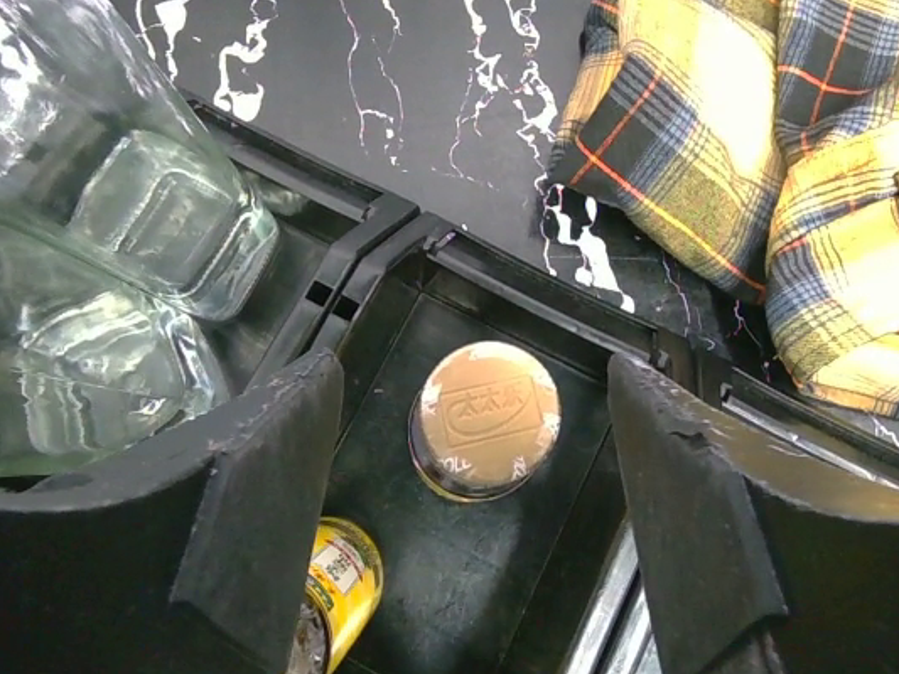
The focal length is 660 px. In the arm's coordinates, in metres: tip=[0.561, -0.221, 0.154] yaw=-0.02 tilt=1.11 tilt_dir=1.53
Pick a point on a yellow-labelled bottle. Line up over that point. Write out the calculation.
Yellow-labelled bottle: pixel (339, 583)
Going straight down, the gripper lands at: (476, 371)
Gap right in the picture ≈ -0.036 m
Gap up in the picture ≈ -0.054 m
Picture right, in the arm's axes = (cos(yaw), sin(yaw)) = (cos(-0.02), sin(-0.02)) = (1.000, -0.020)
Picture up, in the arm's axes = (-sin(yaw), cos(yaw)) = (0.020, 1.000)
Move = gap right * picture right + gap up * picture up = -0.036 * (1.000, -0.020) + (-0.054) * (0.020, 1.000) = (-0.037, -0.053) m
Target = tip + move = (0.561, -0.221) + (-0.037, -0.053) = (0.524, -0.274) m
Distance to move = sqrt((-0.037)^2 + (-0.053)^2) = 0.065 m
Already lined up (within 0.02 m)? 0.065 >= 0.02, so no
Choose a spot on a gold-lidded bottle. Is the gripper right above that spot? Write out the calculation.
Gold-lidded bottle: pixel (483, 423)
Going straight down, the gripper lands at: (476, 371)
Gap right in the picture ≈ 0.001 m
Gap up in the picture ≈ -0.012 m
Picture right, in the arm's axes = (cos(yaw), sin(yaw)) = (cos(-0.02), sin(-0.02)) = (1.000, -0.020)
Picture up, in the arm's axes = (-sin(yaw), cos(yaw)) = (0.020, 1.000)
Move = gap right * picture right + gap up * picture up = 0.001 * (1.000, -0.020) + (-0.012) * (0.020, 1.000) = (0.001, -0.012) m
Target = tip + move = (0.561, -0.221) + (0.001, -0.012) = (0.562, -0.233) m
Distance to move = sqrt(0.001^2 + (-0.012)^2) = 0.012 m
Lined up (within 0.02 m)? 0.012 < 0.02, so yes
